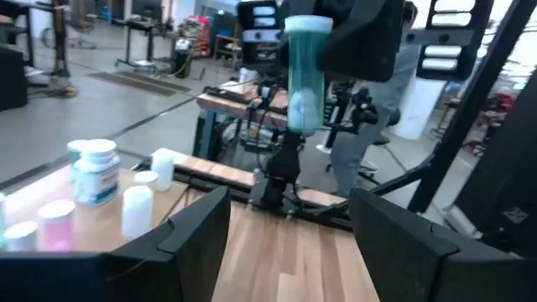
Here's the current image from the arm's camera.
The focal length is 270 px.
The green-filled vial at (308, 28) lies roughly 0.108 m from the fingertips.
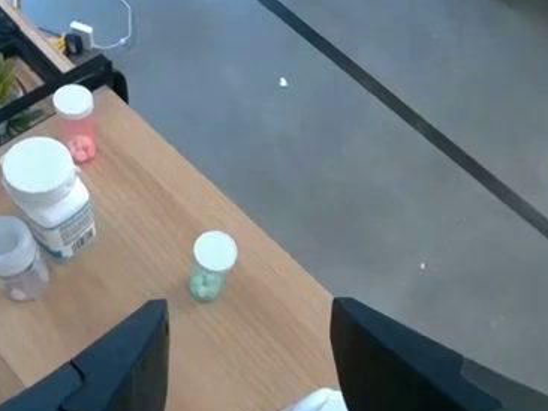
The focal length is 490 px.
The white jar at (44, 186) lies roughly 0.199 m from the fingertips.
